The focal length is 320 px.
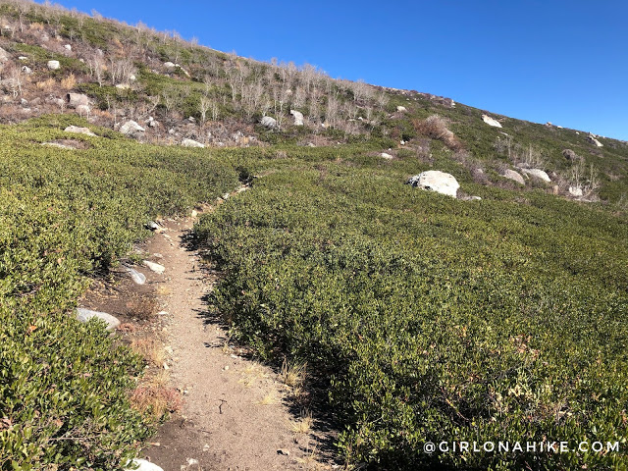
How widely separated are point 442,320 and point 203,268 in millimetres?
8513

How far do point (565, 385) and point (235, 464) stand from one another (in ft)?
17.3

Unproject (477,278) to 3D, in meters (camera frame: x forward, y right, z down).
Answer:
(10.41, 5.31, 1.39)

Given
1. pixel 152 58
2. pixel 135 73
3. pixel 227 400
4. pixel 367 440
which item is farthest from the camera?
pixel 152 58

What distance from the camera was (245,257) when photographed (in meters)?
10.4

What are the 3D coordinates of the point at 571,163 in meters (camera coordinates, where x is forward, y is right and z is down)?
(53.00, 42.62, -11.93)

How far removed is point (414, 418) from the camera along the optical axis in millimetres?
4797

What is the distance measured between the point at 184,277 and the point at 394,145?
1623 inches

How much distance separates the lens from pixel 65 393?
3646 millimetres

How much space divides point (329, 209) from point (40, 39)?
203 ft

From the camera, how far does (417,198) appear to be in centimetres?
2144

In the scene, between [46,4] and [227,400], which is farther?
[46,4]

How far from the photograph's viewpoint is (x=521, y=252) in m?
14.3

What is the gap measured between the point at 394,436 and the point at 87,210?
10.9 metres

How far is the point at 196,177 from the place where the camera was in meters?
21.3

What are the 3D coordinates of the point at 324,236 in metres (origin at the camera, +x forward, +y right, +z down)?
(12.52, 0.40, 0.06)

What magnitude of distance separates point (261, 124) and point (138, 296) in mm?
42338

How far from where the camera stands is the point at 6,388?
343 cm

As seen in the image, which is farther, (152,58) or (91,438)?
(152,58)

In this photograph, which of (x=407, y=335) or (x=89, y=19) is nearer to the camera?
(x=407, y=335)

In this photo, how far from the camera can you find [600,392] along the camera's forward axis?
16.1ft

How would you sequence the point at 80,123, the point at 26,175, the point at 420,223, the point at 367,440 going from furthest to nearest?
the point at 80,123 > the point at 420,223 > the point at 26,175 > the point at 367,440

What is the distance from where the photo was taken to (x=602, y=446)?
3455 millimetres
